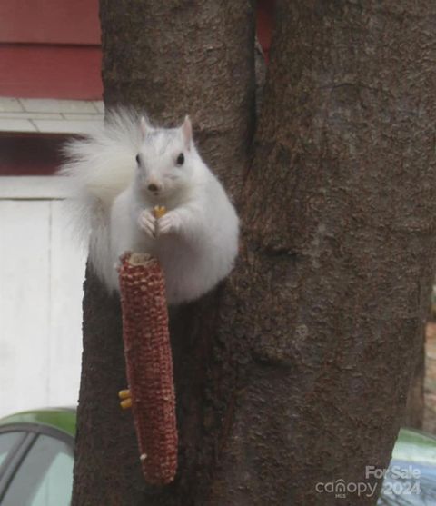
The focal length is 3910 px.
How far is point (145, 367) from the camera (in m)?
3.13
